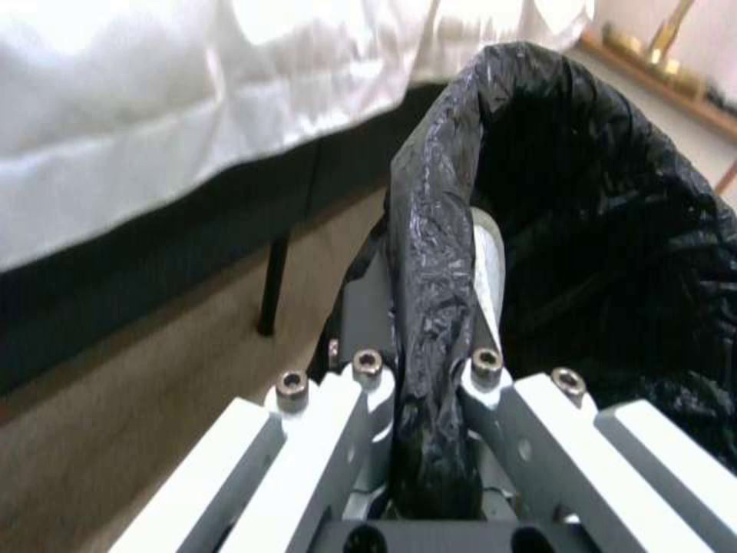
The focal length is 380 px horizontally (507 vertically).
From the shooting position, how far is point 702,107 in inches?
26.43

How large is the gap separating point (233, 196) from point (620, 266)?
0.305m

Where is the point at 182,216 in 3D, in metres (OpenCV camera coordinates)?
(-0.151, -0.036, 0.309)

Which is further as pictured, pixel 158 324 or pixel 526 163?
pixel 158 324

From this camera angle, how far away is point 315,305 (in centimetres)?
67.7

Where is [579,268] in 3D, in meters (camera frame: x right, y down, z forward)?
(0.122, -0.002, 0.210)

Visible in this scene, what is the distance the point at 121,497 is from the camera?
0.412m

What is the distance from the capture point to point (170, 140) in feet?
0.613

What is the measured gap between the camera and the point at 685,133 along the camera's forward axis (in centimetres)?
68.1

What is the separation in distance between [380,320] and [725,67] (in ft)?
4.104

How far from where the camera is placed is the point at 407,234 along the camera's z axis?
11.0 cm

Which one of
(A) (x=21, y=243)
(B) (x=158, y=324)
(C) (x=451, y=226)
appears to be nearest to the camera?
(C) (x=451, y=226)

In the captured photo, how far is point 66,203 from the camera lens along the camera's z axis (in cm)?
16.2

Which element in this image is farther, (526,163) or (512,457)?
(526,163)

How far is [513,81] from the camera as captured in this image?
15.3 cm

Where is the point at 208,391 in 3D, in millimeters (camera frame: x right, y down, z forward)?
(-217, 122, 517)

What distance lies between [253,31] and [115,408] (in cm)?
42.5

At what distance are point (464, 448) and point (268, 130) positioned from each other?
0.213 metres

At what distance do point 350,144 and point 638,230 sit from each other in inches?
13.53

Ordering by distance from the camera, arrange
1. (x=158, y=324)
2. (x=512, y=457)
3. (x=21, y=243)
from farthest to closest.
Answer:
(x=158, y=324), (x=21, y=243), (x=512, y=457)

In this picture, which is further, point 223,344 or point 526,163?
point 223,344

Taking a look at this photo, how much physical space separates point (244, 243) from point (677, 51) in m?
1.147

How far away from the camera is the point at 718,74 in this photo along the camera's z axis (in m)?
0.911
